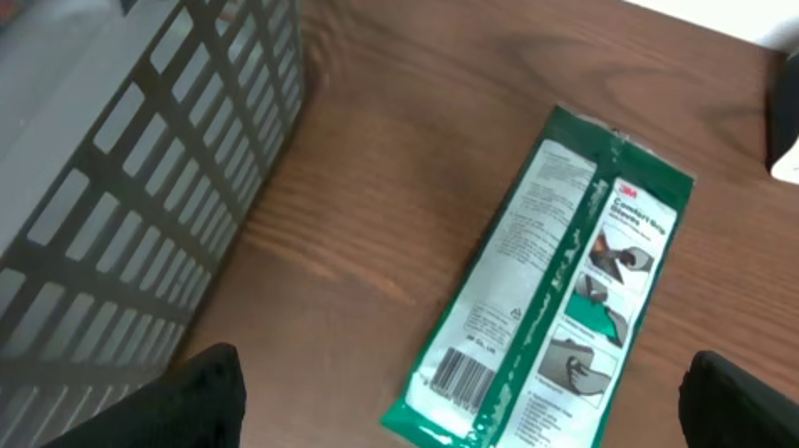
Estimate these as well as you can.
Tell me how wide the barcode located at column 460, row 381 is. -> 3.5 centimeters.
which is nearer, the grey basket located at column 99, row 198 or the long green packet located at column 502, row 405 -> The grey basket.
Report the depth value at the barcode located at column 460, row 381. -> 36.3 centimeters.
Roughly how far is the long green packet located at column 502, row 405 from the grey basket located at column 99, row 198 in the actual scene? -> 26.8 centimeters.
